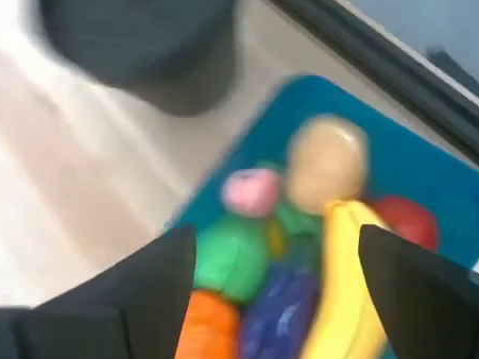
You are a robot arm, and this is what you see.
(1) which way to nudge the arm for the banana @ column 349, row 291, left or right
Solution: right
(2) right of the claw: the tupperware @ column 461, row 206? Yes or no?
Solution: yes
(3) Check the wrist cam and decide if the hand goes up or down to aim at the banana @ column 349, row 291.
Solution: down
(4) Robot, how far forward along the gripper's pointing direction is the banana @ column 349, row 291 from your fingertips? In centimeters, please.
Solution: 4.4 centimeters
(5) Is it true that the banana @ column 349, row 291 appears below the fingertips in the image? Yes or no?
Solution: yes
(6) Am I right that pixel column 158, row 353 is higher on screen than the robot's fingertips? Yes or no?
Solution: no
